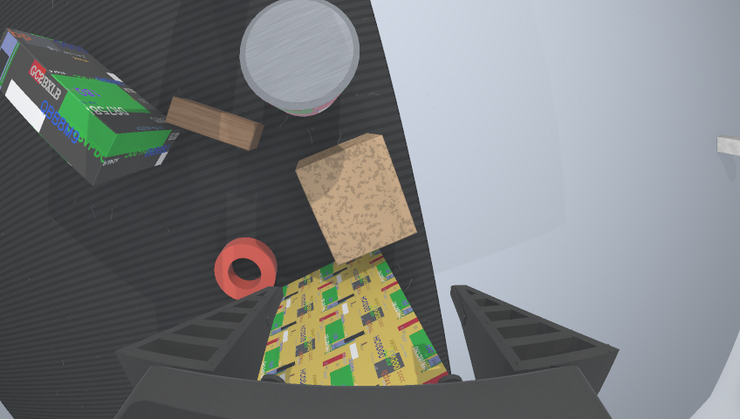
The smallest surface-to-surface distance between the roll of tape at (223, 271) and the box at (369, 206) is 0.058 meters.
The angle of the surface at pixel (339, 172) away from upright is 90 deg.
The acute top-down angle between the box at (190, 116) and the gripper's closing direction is 23 deg.
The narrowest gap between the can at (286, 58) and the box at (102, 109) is 0.087 meters.
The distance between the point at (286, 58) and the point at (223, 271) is 0.207 meters.
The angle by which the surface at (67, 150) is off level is 0 deg.
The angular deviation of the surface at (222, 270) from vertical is 90 deg.
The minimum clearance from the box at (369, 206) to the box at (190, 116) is 0.040 meters.
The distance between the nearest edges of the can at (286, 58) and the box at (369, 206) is 0.032 meters.
